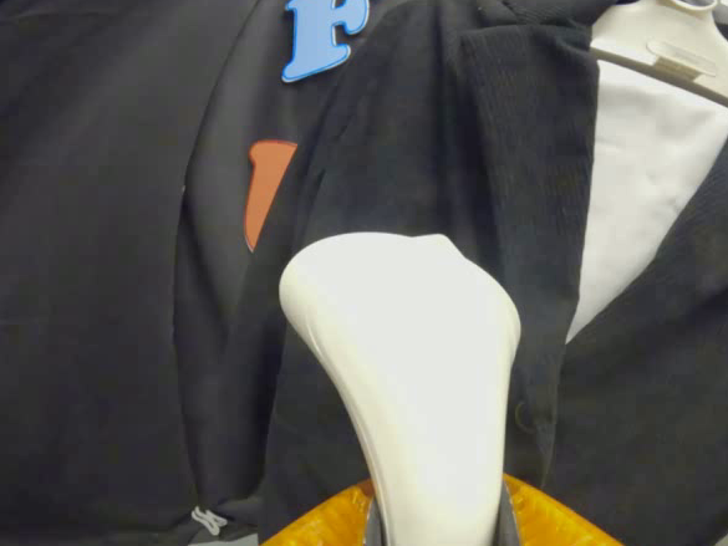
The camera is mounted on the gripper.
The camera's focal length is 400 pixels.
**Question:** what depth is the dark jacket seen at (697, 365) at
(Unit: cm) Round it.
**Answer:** around 13 centimetres

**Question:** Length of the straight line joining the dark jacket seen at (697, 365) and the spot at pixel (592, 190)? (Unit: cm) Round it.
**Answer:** around 11 centimetres

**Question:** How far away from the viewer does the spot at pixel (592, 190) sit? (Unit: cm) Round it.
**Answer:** around 17 centimetres

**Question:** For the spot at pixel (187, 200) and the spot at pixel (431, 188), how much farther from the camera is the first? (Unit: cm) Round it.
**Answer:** around 53 centimetres

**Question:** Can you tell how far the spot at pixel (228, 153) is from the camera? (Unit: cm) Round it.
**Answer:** around 72 centimetres

